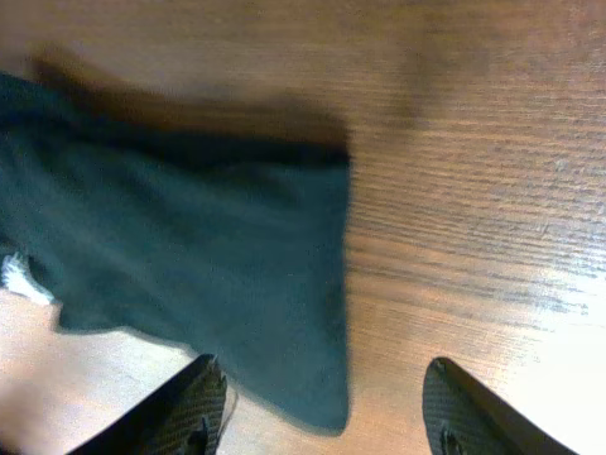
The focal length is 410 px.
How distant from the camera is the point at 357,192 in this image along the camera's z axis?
0.497 ft

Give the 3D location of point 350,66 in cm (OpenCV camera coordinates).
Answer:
(1.6, -5.4, 13.5)

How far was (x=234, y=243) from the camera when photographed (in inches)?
6.69

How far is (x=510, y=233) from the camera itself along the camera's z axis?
132 mm

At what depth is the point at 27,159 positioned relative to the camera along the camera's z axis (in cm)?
19.3

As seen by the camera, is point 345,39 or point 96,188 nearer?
point 345,39

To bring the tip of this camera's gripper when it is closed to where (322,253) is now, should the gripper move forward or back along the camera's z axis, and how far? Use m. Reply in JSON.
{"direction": "forward", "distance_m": 0.068}

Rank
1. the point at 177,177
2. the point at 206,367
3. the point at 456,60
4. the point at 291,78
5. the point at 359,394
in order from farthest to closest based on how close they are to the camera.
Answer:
the point at 359,394
the point at 177,177
the point at 291,78
the point at 456,60
the point at 206,367

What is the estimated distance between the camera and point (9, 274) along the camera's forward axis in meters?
0.272

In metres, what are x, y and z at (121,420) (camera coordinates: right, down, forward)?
(-0.028, 0.030, 0.065)

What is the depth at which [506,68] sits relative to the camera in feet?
0.378

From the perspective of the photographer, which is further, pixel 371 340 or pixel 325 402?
pixel 325 402

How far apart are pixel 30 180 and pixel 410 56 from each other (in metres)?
0.179

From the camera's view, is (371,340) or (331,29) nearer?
(331,29)

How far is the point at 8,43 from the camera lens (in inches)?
8.20

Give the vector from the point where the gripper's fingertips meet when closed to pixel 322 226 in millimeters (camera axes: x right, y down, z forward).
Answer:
(3, -35, 63)

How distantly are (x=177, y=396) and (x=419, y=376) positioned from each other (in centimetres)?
12.6

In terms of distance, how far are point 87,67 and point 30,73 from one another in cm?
4.2

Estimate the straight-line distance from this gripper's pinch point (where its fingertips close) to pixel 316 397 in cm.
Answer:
11.2

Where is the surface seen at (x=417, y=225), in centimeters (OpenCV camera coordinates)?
(4.1, -0.1, 14.6)

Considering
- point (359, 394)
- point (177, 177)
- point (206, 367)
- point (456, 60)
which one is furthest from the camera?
point (359, 394)

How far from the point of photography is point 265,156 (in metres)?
0.164

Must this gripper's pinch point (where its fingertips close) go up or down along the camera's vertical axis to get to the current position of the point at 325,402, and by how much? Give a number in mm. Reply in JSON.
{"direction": "down", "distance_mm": 49}

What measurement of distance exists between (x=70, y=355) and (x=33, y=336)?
40mm

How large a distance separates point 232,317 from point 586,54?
162 mm

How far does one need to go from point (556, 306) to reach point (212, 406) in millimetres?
115

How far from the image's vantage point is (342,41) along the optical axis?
13.3 centimetres
